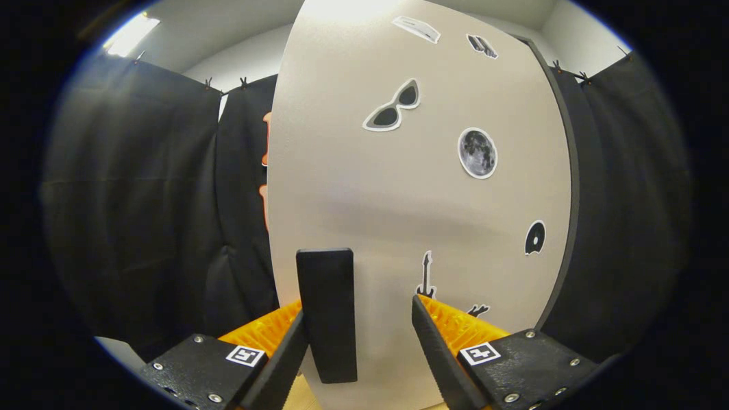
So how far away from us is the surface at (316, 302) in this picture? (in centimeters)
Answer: 11.7 cm.
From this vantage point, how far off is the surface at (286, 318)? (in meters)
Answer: 0.112 m.
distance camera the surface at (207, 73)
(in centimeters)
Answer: 94.3 cm.
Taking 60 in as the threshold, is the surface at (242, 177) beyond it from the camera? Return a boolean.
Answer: False
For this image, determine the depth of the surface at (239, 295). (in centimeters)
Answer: 83.9 cm.
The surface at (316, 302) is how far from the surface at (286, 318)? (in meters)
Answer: 0.023 m.
